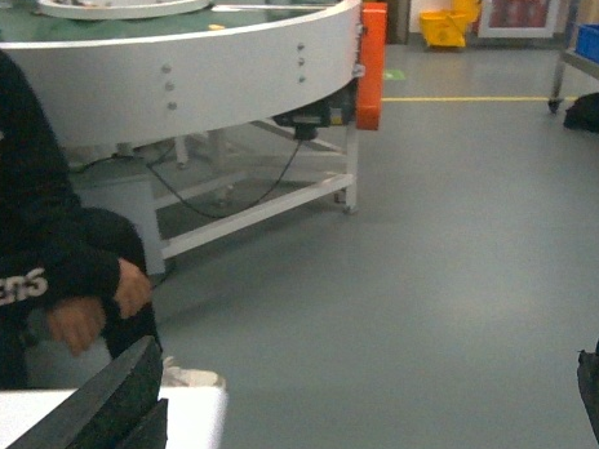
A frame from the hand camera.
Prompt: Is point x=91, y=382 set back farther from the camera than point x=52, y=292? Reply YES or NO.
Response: NO

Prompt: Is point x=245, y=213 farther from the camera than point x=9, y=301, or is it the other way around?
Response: point x=245, y=213

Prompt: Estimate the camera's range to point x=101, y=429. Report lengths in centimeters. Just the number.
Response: 7.8

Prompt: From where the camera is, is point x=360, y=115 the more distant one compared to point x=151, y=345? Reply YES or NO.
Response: YES

